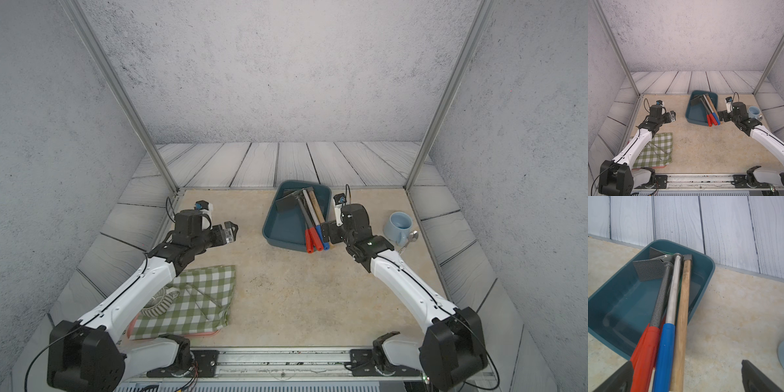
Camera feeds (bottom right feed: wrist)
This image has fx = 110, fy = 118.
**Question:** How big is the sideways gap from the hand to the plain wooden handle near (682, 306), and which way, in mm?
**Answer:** 15 mm left

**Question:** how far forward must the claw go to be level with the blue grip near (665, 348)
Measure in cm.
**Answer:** 7.4 cm

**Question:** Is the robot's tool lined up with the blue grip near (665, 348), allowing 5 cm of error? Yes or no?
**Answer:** no

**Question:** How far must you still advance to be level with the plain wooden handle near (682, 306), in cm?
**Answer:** 16.3 cm

